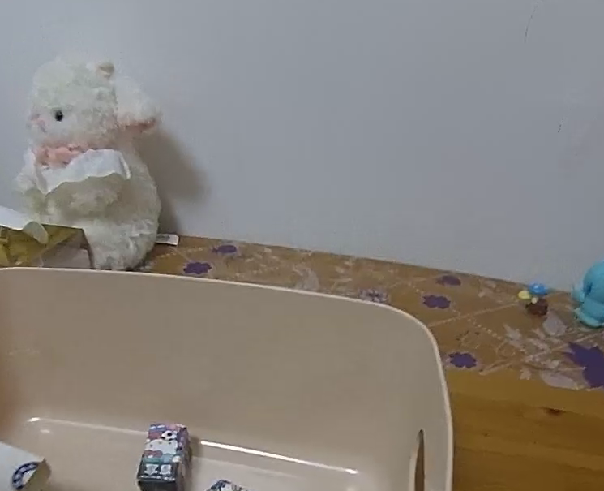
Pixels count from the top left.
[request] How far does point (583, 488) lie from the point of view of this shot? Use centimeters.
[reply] Roughly 35.6 centimeters
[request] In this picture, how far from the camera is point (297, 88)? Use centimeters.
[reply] Roughly 62.7 centimeters
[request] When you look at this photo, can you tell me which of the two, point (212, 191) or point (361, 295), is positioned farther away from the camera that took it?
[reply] Point (212, 191)
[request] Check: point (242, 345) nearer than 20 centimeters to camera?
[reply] No
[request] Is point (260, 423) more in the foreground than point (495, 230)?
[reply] Yes
